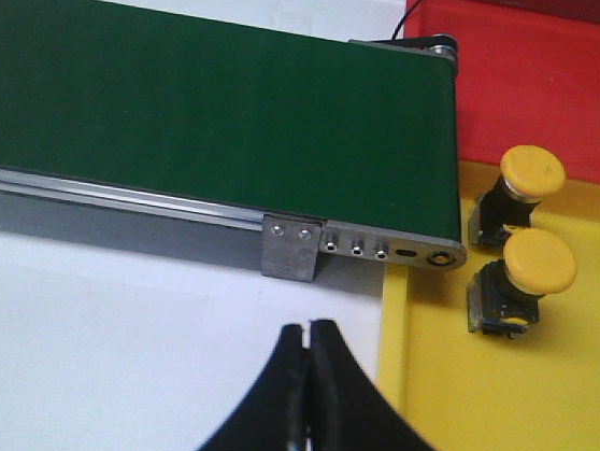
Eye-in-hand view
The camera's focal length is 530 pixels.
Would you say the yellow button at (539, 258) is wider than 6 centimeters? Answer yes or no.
no
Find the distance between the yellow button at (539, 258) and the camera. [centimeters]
27.7 centimeters
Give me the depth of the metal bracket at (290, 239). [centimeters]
29.9 centimeters
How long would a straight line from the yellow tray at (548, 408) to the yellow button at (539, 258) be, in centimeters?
9.8 centimeters
